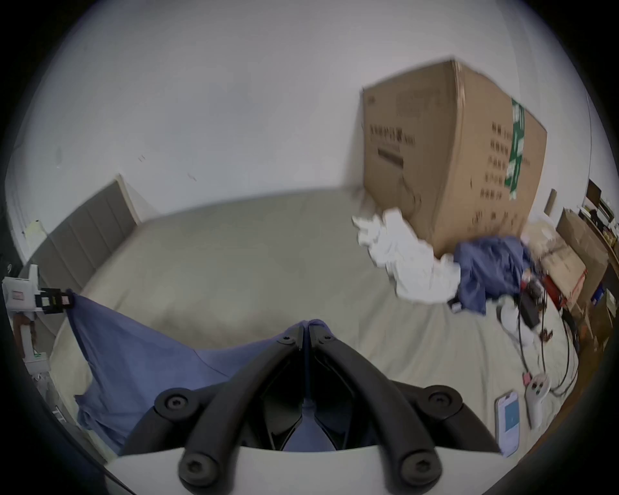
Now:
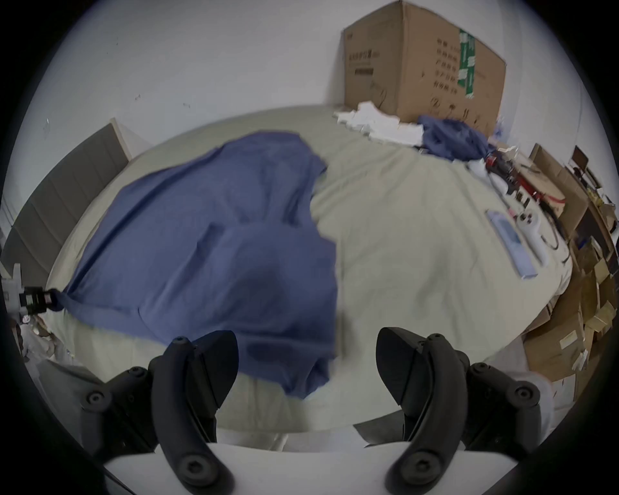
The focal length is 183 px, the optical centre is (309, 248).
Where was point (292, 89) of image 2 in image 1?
[308, 171]
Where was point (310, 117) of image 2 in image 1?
[328, 229]
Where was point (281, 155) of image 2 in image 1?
hidden
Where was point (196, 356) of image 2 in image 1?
on the gripper
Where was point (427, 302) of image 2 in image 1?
out of view
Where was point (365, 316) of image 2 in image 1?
out of view
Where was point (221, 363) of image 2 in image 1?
on the gripper
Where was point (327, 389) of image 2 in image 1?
out of view
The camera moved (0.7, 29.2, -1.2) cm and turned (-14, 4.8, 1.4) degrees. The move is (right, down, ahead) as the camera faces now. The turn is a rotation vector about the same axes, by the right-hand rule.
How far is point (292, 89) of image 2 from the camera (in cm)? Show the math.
Match in image 1: (308, 171)
Lens distortion: too large to triangulate
Depth ~ 76.8 cm
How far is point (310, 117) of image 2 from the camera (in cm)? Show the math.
Match in image 1: (328, 229)
Lens distortion: too large to triangulate
Depth ~ 59.2 cm
